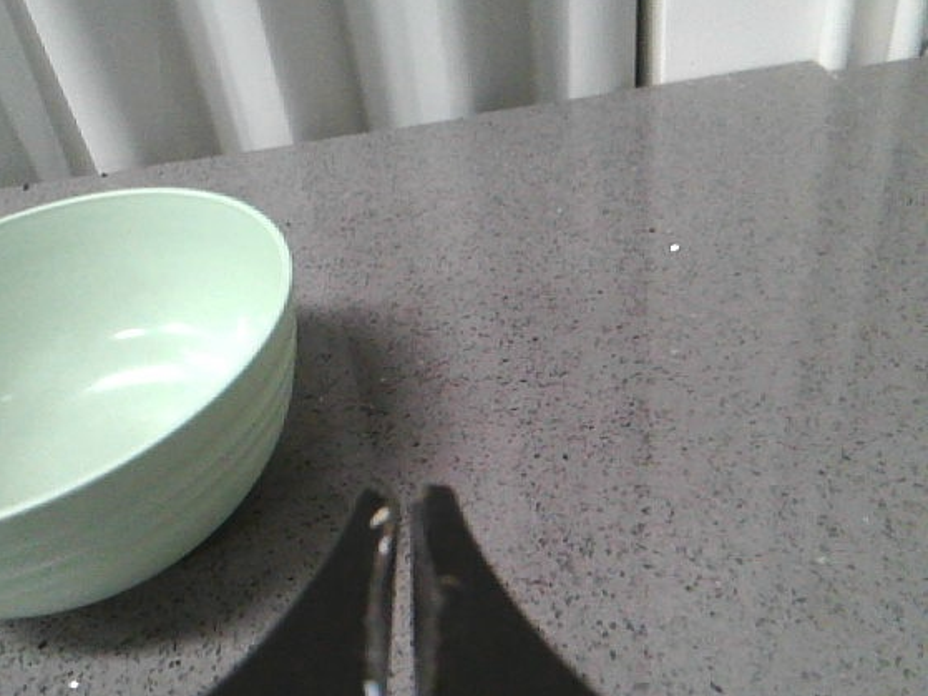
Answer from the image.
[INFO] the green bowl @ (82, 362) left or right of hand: Left.
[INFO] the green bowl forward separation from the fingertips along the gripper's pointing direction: 26.0 cm.
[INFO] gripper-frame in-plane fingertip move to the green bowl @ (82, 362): Left by 14.9 cm, down by 8.4 cm.
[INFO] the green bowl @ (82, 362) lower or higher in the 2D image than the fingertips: Higher.
